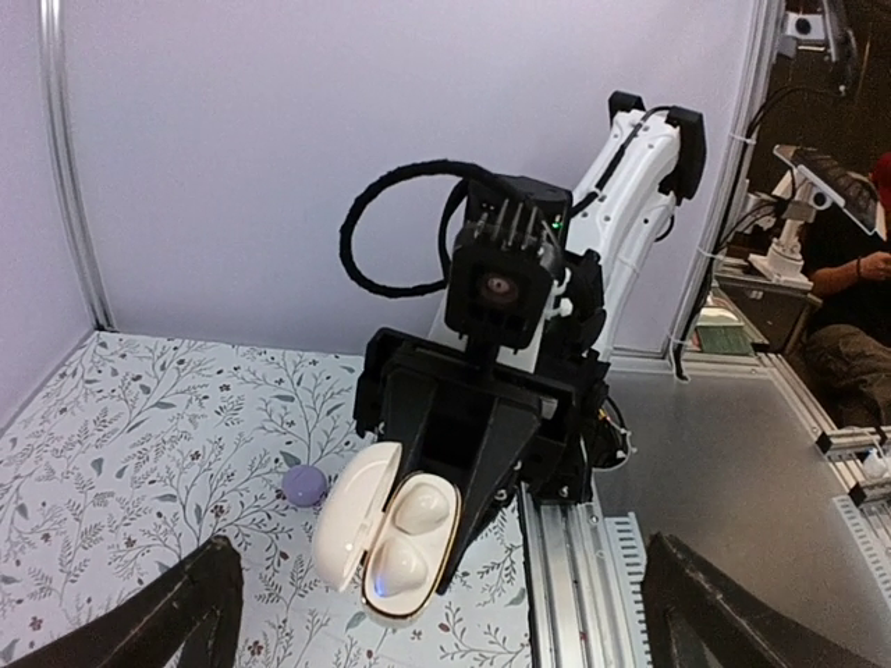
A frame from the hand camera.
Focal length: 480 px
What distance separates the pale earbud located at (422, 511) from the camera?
13.8 centimetres

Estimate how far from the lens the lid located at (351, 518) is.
12.7 centimetres

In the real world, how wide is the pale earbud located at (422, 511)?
1.7 centimetres

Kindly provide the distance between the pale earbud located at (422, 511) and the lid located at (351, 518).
2.3 centimetres

